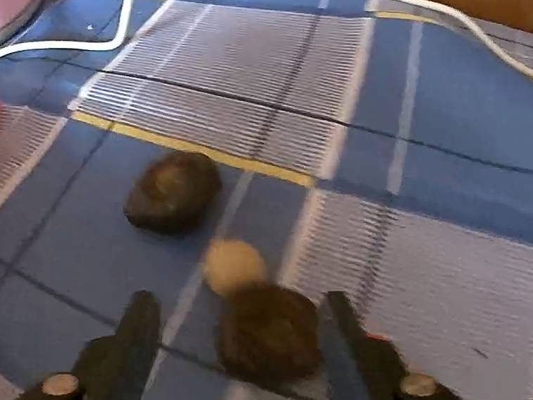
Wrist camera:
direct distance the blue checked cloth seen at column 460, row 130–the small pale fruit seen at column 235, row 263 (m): 0.159
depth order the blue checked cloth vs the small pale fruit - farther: blue checked cloth
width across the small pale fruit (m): 0.025
